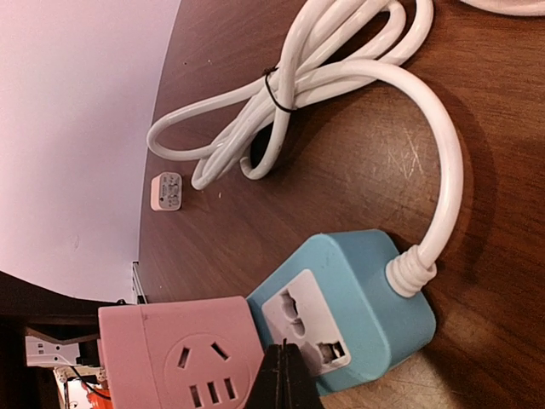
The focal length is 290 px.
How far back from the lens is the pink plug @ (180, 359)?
3.3 inches
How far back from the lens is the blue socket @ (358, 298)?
2.9 inches
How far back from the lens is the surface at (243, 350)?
3.8 inches
